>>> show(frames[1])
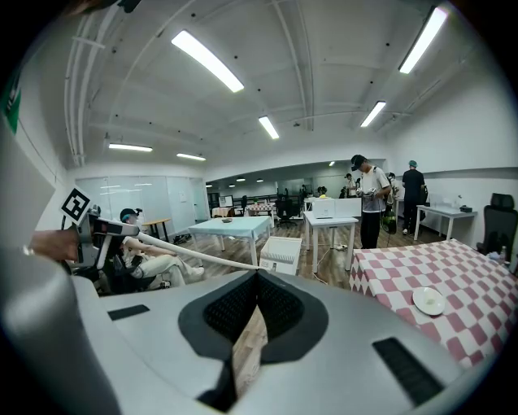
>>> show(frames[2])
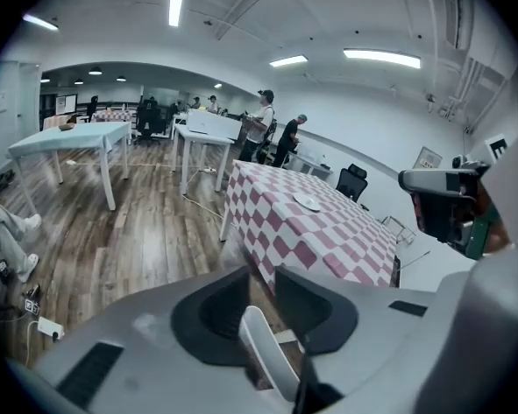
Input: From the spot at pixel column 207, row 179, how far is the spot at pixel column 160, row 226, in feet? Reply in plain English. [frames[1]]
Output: It's about 10.2 ft.
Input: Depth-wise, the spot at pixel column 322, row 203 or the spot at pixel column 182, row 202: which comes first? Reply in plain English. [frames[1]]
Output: The spot at pixel column 322, row 203, I think.
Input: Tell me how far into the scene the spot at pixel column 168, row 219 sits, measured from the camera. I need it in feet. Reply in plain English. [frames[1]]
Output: The spot at pixel column 168, row 219 sits about 12.0 ft away.
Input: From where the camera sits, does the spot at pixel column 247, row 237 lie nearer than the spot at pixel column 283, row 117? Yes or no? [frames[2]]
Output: yes
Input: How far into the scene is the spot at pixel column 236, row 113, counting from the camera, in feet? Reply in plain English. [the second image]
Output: 16.4 ft.
